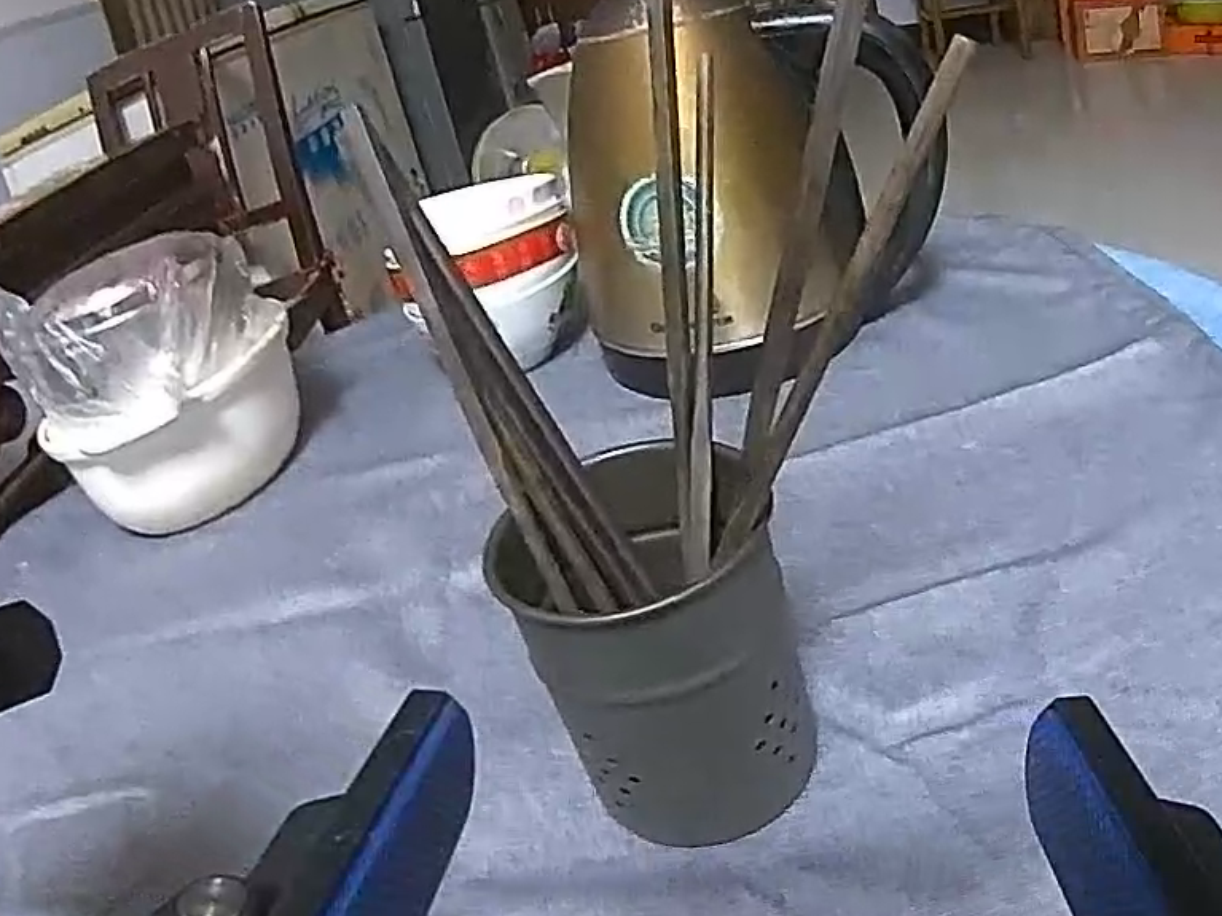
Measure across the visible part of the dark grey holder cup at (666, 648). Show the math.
Actual size ≈ 7.0 cm
Opposite edges: (555, 706), (782, 588)
Size in pixels = sqrt((782 - 555)^2 + (706 - 588)^2) = 256 px
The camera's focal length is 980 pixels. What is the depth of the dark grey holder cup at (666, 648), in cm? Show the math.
Depth = focal length * actual size / size in pixels = 980 * 7.0 / 256 = 26.8 cm
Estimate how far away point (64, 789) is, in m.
0.343
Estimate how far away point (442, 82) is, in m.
2.702
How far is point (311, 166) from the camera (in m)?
1.892
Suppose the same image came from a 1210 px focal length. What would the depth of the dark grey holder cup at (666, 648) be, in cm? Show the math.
Depth = focal length * actual size / size in pixels = 1210 * 7.0 / 256 = 33.1 cm
